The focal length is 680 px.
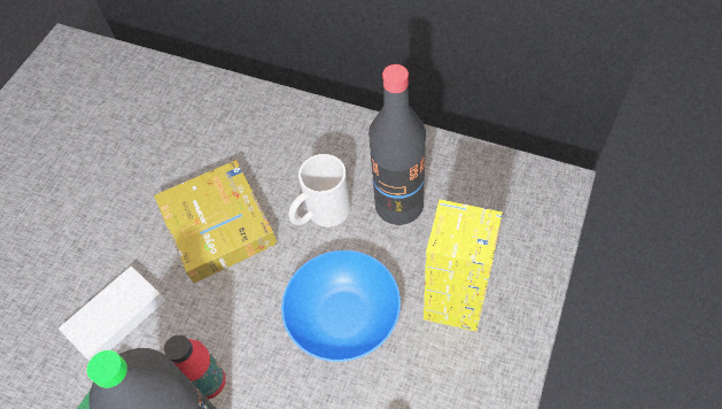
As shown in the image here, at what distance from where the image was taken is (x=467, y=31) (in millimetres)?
1086

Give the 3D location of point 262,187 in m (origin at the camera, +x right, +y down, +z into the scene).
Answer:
(-0.155, -0.027, 1.097)

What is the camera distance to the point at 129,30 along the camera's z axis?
4.767 feet

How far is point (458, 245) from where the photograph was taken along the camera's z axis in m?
0.78

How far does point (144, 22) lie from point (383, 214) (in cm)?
71.3

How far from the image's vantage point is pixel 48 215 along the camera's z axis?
1095 millimetres

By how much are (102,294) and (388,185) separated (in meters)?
0.43

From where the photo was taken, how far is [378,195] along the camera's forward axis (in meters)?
1.00

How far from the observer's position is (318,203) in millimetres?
996

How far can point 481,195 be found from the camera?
1063mm

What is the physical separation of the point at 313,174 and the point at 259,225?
0.11 meters

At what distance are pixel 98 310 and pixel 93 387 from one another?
12.62 inches

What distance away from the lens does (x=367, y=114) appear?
1159 millimetres

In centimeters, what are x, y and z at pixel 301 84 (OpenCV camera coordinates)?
(-11.9, -24.1, 138.1)

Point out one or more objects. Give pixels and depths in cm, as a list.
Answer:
- box (459,263): 78.6 cm
- mug (327,202): 99.3 cm
- bowl (341,306): 98.1 cm
